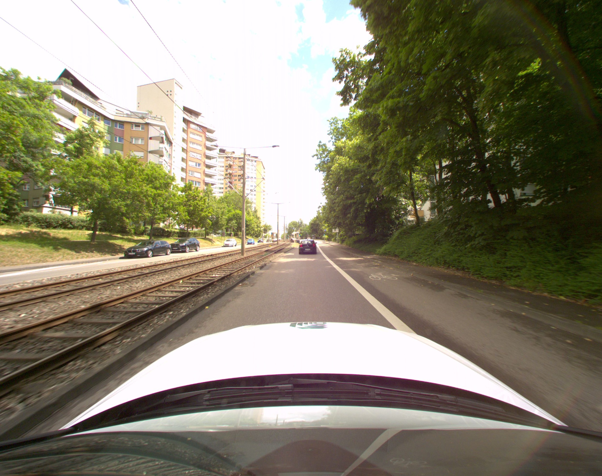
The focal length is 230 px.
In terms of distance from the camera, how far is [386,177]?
8.91m

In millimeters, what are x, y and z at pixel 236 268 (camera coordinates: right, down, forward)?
(-3749, 1735, 12316)

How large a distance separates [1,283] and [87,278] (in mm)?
2301

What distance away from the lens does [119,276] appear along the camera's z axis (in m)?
9.58

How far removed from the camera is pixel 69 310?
5.12 metres

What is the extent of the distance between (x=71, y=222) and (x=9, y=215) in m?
4.20

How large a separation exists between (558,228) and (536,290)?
2.68 m

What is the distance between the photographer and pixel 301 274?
9.55 m

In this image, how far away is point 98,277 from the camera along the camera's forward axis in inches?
354

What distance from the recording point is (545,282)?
18.6ft

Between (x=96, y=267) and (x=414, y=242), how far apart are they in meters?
17.6

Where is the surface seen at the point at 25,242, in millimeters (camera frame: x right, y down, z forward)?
(-19357, 421, 15612)

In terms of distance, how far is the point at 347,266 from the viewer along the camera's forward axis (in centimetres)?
1179

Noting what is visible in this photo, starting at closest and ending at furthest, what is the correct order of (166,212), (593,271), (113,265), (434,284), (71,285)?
(593,271)
(434,284)
(71,285)
(113,265)
(166,212)

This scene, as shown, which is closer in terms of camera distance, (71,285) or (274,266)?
(71,285)

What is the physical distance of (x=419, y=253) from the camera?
12122 millimetres

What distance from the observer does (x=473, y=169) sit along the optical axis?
865cm

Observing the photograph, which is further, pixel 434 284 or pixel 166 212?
pixel 166 212

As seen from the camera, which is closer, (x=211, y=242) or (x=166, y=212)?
(x=166, y=212)

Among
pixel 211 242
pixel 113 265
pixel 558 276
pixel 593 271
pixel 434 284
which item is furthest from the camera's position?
pixel 211 242

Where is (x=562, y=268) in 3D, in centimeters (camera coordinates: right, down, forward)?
(649, 79, 569)

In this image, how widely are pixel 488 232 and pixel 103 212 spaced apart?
26.7 m

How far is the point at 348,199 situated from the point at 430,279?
1320 cm
